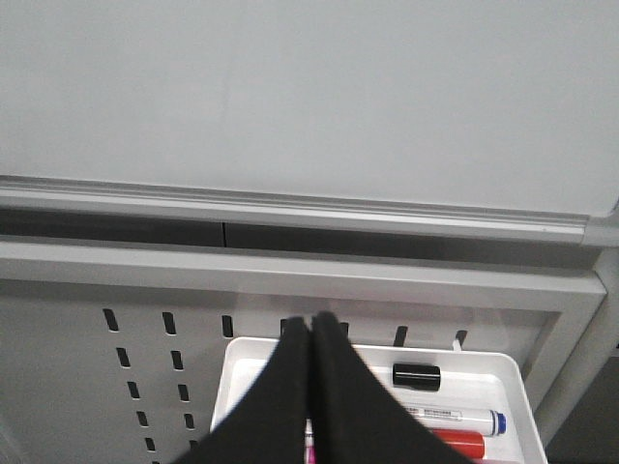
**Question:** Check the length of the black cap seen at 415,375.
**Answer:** 1.3 in

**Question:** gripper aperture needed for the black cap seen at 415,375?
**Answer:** 0.7 in

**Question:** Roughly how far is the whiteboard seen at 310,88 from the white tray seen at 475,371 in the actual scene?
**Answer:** 9.3 in

